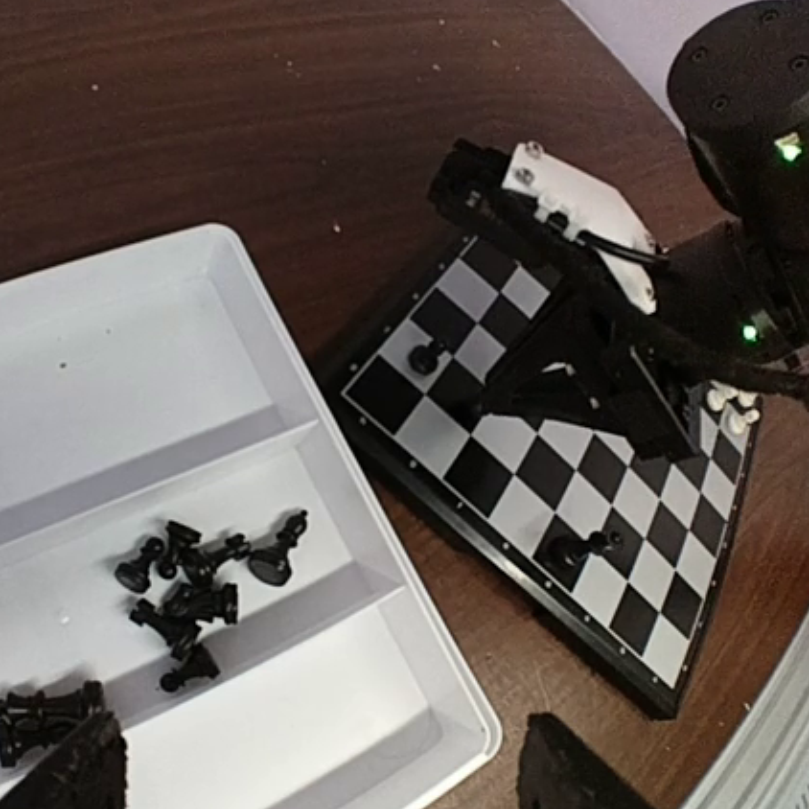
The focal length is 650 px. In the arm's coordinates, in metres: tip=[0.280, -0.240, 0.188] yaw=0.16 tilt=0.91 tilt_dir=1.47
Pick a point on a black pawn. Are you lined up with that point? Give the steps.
Black pawn: at (200, 666)
Spot straight below the gripper: (187, 722)
Offset right in the picture: about 0.003 m
Offset up in the picture: about 0.023 m
Picture right, in the arm's axes = (cos(yaw), sin(yaw)) = (cos(0.16), sin(0.16)) = (0.987, 0.159)
Picture up, in the arm's axes = (-sin(yaw), cos(yaw)) = (-0.159, 0.987)
Move = offset right * picture right + offset up * picture up = 0.003 * (0.987, 0.159) + 0.023 * (-0.159, 0.987) = (-0.001, 0.023) m
Target = tip + move = (0.280, -0.240) + (-0.001, 0.023) = (0.279, -0.217) m
Distance to move = sqrt((-0.001)^2 + 0.023^2) = 0.023 m
Lined up (within 0.02 m)? 0.023 >= 0.02, so no
